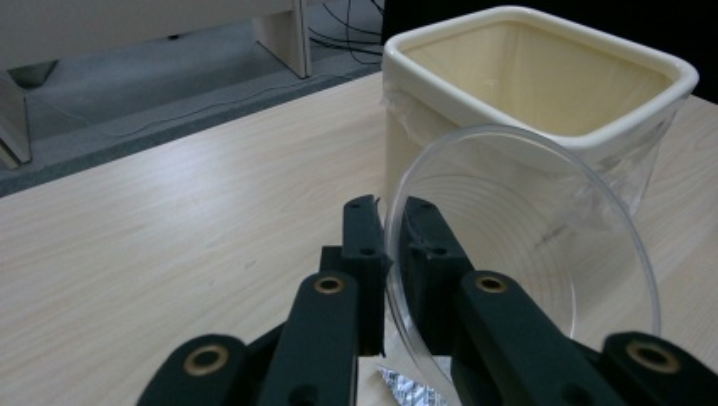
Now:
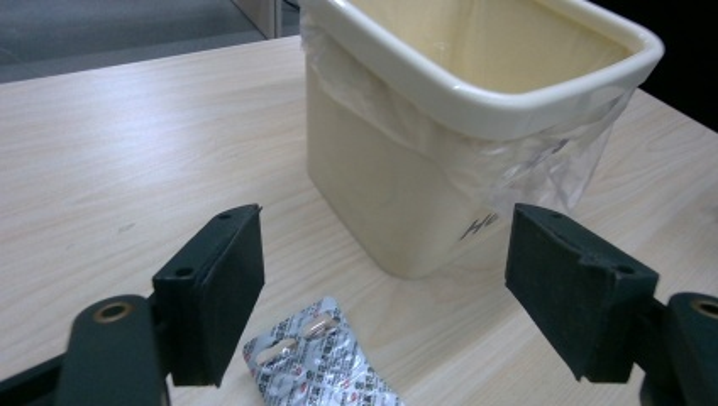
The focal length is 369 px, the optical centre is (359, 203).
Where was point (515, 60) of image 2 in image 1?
[561, 89]
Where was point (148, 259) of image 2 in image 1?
[272, 288]
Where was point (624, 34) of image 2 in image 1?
[662, 65]
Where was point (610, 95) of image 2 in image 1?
[656, 121]
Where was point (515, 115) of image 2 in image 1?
[584, 152]
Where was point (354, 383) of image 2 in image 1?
hidden
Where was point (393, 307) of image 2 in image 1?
hidden
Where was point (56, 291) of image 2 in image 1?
[210, 319]
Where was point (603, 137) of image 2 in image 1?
[653, 152]
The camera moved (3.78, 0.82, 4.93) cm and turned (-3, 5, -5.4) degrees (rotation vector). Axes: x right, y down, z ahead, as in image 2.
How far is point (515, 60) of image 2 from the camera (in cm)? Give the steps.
Same point in image 1: (561, 89)
Lens distortion: small
Corrected for the turn = (561, 89) rotated by (3, -5, 5.4) degrees = (534, 91)
Parallax in y = 91 - 60 = 31 px
Pixels from centre = 91 - 203 = -112 px
Depth = (focal length × move down - pixels from centre × move ahead) / parallax = (369 × 0.82 - (-112) × 4.93) / 31 = (302.58 - (-552.16)) / 31 = 854.74 / 31 = 27.6 cm
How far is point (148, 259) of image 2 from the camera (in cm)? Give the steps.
Same point in image 1: (272, 288)
Lens distortion: small
Corrected for the turn = (272, 288) rotated by (3, -5, 5.4) degrees = (231, 260)
Parallax in x = 231 - 148 = 83 px
Pixels from centre = 231 - 359 = -128 px
Depth = (focal length × move right - pixels from centre × move ahead) / parallax = (369 × 3.78 - (-128) × 4.93) / 83 = (1394.82 - (-631.04)) / 83 = 2025.86 / 83 = 24.4 cm
